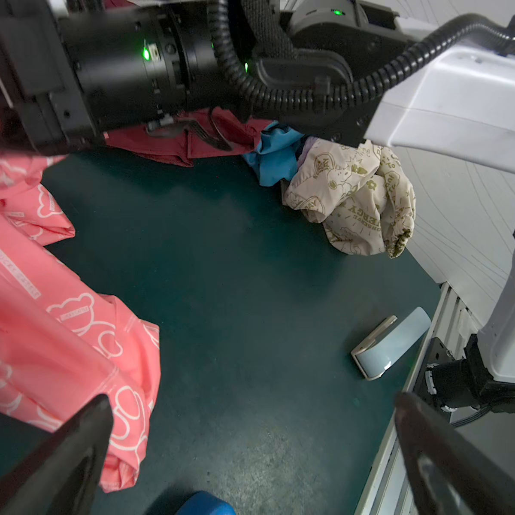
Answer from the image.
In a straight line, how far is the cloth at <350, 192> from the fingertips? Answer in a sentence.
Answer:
Measured at the fingertips, my distance to the cloth at <350, 192> is 37.8 centimeters.
